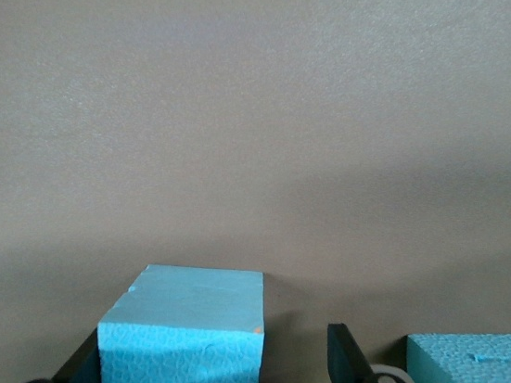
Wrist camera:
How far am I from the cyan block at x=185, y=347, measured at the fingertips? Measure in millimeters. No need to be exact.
Around 43 millimeters
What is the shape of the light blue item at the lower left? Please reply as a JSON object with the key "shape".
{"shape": "rectangular block"}
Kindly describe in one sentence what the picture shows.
The picture shows two light blue, textured blocks with black parts beside them along the lower edge, against a plain greyish surface.
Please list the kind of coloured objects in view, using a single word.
Blocks
